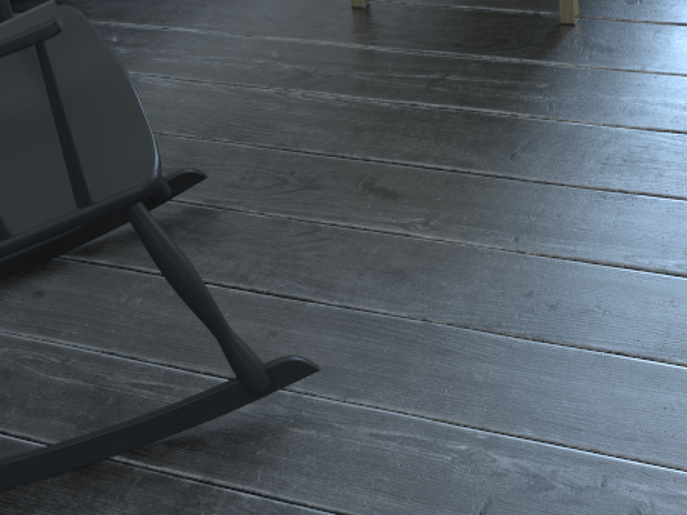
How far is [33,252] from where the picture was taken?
2.08m

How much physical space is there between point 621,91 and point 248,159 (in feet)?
2.09

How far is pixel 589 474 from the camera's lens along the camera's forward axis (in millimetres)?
1617

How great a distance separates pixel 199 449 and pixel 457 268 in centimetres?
46

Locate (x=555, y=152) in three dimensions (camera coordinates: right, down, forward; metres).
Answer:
(0.34, -0.17, 2.14)

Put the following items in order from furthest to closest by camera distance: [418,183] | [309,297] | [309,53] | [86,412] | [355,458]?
[309,53]
[418,183]
[309,297]
[86,412]
[355,458]

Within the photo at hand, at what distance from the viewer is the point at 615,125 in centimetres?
218

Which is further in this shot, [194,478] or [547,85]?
[547,85]

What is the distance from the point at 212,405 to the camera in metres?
1.75

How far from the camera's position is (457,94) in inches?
91.4

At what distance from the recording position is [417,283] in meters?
1.94

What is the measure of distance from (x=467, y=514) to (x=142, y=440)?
0.43 meters

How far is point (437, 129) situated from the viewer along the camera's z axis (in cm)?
224

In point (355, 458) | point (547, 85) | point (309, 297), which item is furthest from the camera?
point (547, 85)

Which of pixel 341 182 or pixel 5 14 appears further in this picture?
pixel 341 182

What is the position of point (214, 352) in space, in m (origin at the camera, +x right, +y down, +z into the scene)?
(-0.18, 0.13, 1.88)

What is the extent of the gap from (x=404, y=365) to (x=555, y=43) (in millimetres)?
855

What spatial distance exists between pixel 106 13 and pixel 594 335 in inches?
55.2

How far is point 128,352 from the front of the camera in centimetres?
191

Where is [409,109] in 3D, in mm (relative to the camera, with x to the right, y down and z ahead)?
(113, -253, 2305)

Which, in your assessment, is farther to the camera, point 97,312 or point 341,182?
point 341,182

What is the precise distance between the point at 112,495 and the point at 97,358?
0.86 feet

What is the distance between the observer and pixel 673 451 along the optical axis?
1.63 metres
